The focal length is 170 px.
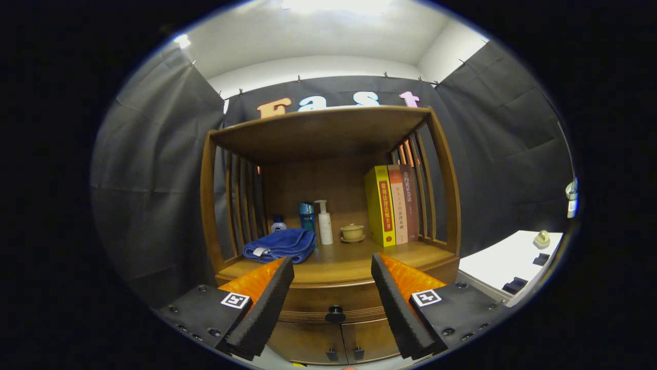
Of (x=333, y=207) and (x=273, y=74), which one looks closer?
(x=333, y=207)

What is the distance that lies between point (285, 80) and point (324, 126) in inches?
52.24

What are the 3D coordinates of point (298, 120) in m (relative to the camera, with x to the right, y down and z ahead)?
(-0.077, -0.187, 0.349)

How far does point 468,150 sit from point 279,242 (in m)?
1.58

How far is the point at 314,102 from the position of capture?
1.12 m

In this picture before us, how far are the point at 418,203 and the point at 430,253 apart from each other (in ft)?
0.67

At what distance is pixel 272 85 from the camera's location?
117.4cm

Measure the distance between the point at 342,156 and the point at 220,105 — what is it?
1323 millimetres

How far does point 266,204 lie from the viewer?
25.85 inches

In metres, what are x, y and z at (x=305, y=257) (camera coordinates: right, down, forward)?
(-0.072, 0.198, 0.410)

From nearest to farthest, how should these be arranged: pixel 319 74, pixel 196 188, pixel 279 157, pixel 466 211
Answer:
pixel 279 157 → pixel 196 188 → pixel 466 211 → pixel 319 74

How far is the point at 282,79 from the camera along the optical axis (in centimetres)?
118.6

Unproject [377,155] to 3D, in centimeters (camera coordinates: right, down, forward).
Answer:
(18.5, -17.4, 67.2)

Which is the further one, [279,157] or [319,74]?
[319,74]

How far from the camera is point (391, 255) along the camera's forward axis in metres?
0.38

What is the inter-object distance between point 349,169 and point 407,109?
38.0 centimetres

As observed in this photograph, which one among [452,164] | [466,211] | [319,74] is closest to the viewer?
[452,164]

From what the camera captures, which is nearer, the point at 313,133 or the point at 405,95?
the point at 313,133

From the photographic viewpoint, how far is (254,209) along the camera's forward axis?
0.56m

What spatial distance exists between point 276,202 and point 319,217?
0.19 m

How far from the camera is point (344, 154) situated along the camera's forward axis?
643 millimetres

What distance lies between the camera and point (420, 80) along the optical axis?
1175 millimetres

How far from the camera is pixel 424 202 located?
448 mm
